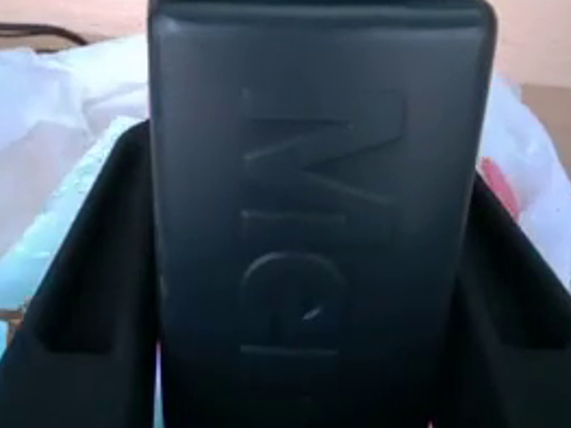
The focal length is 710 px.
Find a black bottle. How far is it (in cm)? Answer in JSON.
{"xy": [322, 33], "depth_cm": 6.6}
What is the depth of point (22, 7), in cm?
53.5
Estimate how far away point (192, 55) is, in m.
0.068
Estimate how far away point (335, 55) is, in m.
0.067
